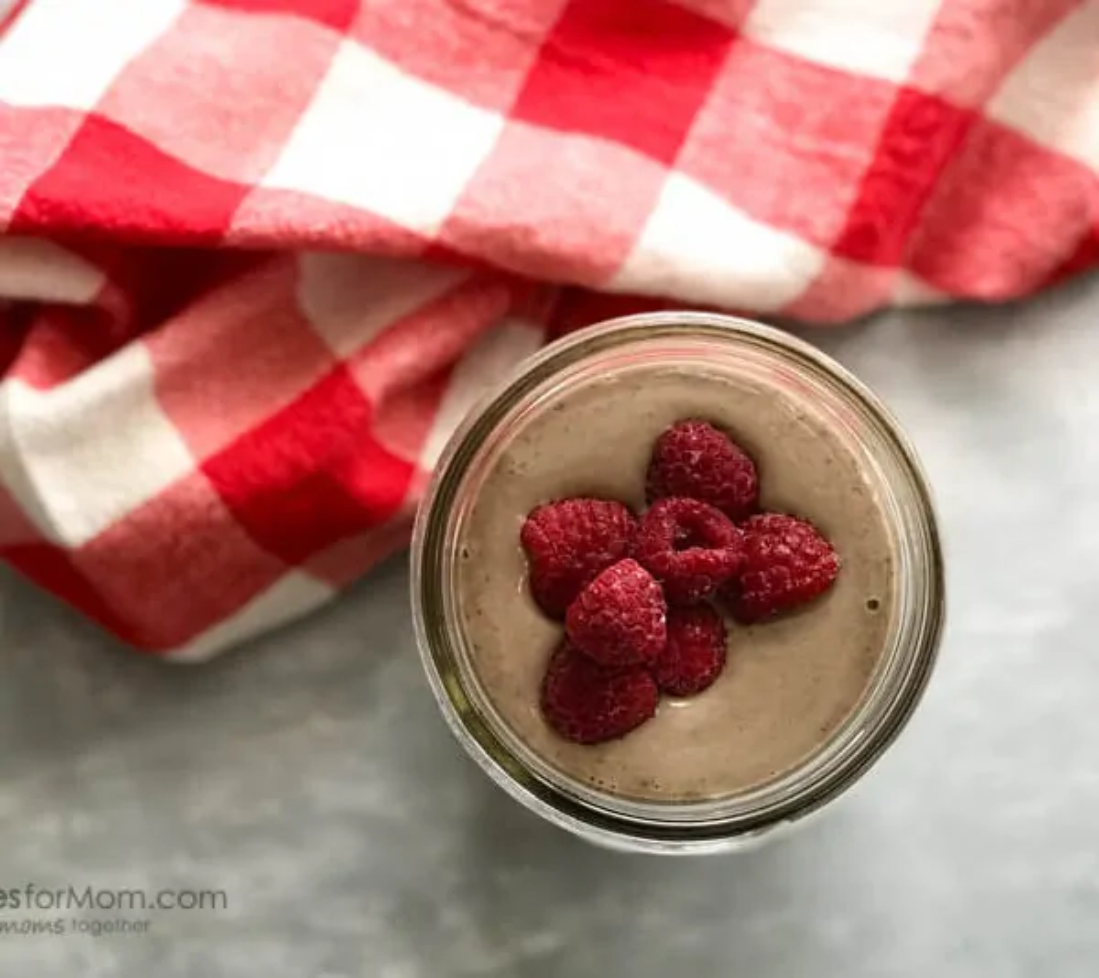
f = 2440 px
**Question:** For my lab report, what is the width of the glass mason jar at 881,684?
**Answer:** About 8.8 cm, judging by the image.

**Question:** Estimate how far from the lens the glass mason jar at 881,684 is.
**Answer:** The glass mason jar at 881,684 sits about 39.5 cm away.

**Question:** Can you estimate how wide the raspberry at 572,546 actually is?
**Answer:** Maybe 1.9 cm.

**Question:** Hey, how wide's the chocolate smoothie at 762,658?
**Answer:** Approximately 7.1 cm.

